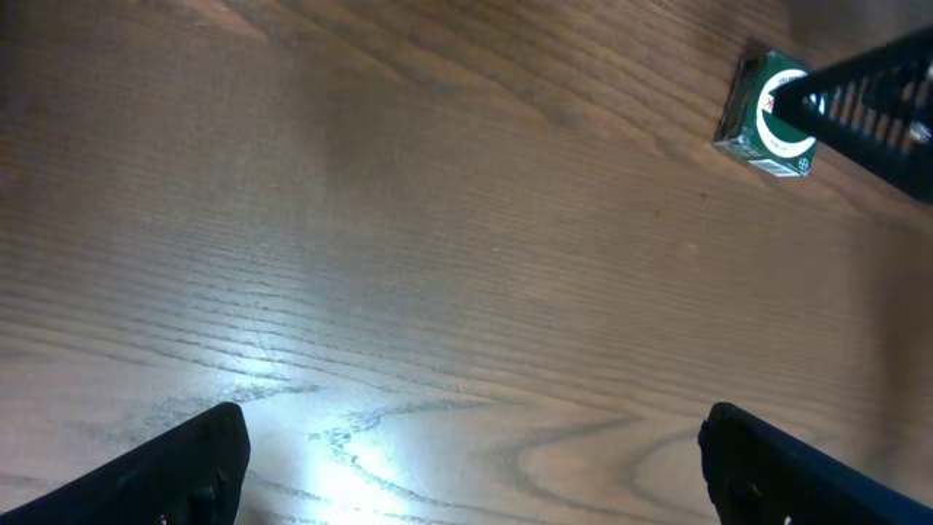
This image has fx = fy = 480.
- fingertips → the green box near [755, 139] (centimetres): 30.4
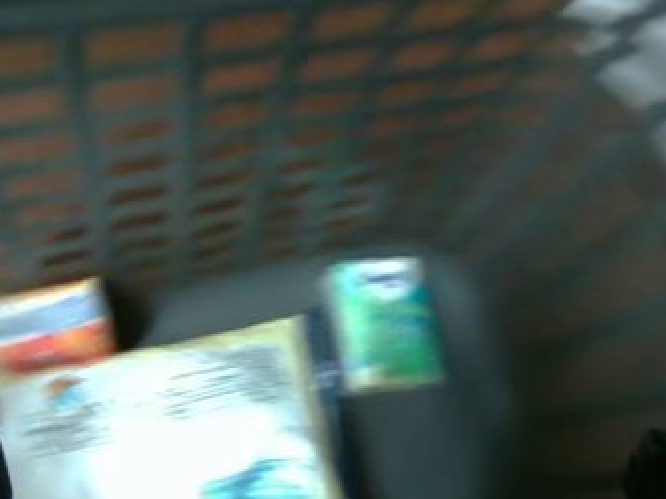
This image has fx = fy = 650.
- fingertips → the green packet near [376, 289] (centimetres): 28.5
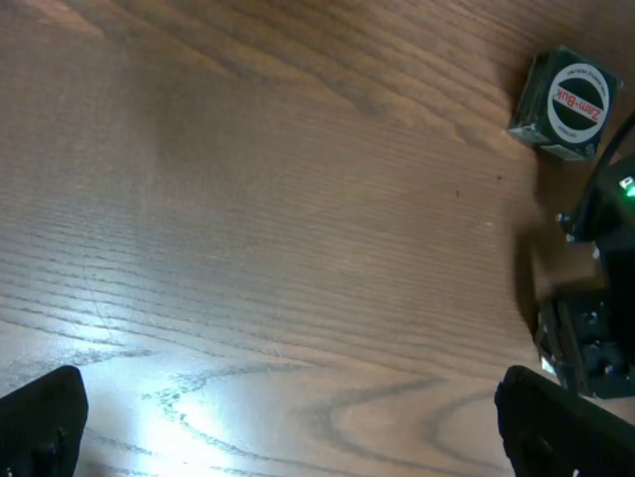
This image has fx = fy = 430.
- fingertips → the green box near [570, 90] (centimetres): 32.7
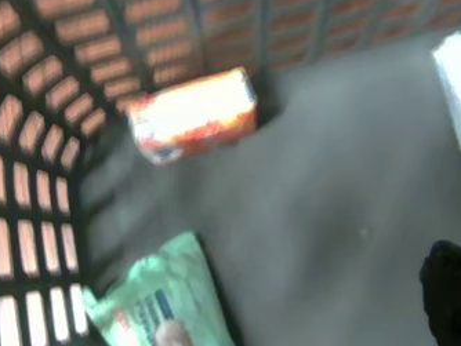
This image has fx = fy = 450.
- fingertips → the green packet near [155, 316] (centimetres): 17.3
